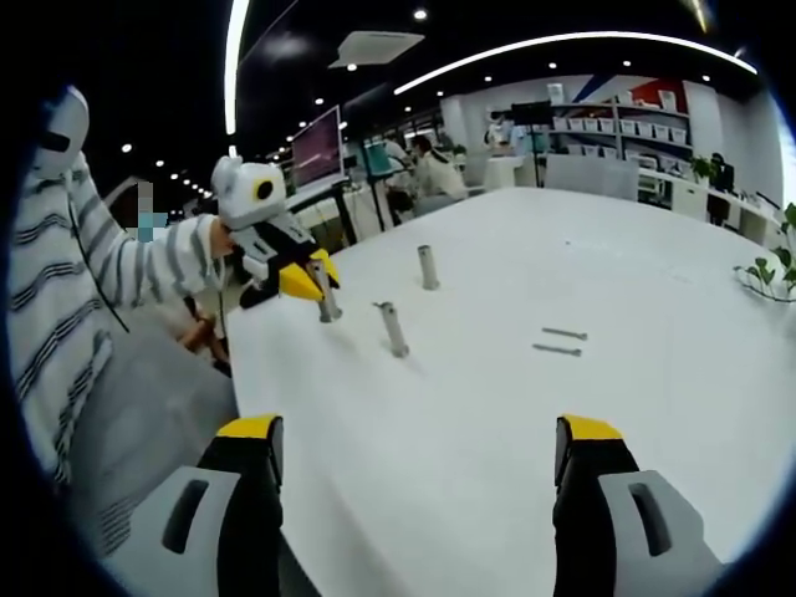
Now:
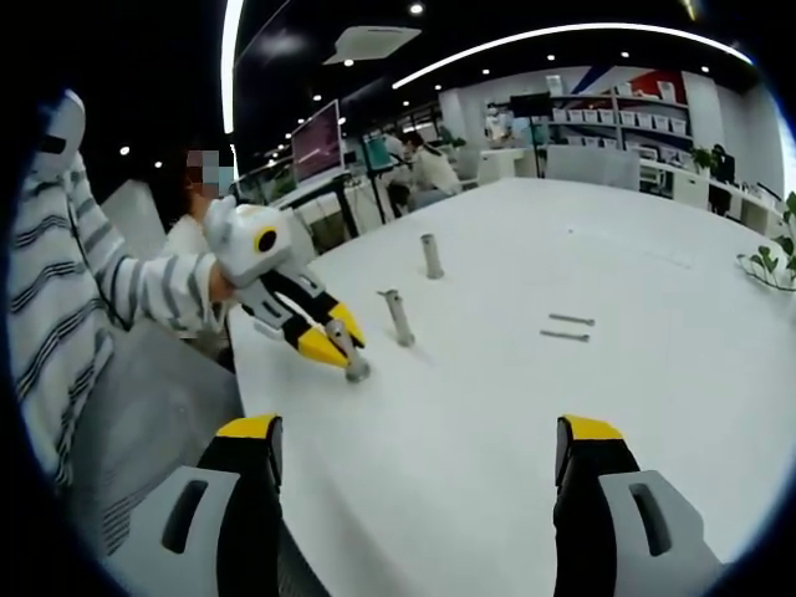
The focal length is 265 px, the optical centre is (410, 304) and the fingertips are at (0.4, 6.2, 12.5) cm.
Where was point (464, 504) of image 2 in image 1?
[458, 511]
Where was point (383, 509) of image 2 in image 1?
[378, 514]
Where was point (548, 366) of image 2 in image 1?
[541, 379]
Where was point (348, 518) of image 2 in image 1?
[347, 519]
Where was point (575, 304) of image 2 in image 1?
[570, 316]
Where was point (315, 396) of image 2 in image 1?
[313, 400]
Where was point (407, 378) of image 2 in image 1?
[402, 388]
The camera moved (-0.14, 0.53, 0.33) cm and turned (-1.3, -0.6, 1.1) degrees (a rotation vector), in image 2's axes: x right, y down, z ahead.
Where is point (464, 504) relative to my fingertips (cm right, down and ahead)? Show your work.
Same point in image 1: (458, 511)
Lens distortion: too large to triangulate
Estimated depth ~ 13.2 cm
Right of the camera ~ 3.5 cm
Down from the camera ~ 12.9 cm
Offset = (right, down, depth) - fingertips = (3.5, 12.9, 13.2) - (0.4, 6.2, 12.5) = (3.1, 6.7, 0.7) cm
Between the fingers? no
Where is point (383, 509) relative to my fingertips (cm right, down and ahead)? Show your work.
Same point in image 1: (378, 514)
Lens distortion: too large to triangulate
Estimated depth ~ 13.9 cm
Right of the camera ~ -1.8 cm
Down from the camera ~ 13.9 cm
Offset = (right, down, depth) - fingertips = (-1.8, 13.9, 13.9) - (0.4, 6.2, 12.5) = (-2.2, 7.7, 1.4) cm
Between the fingers? no
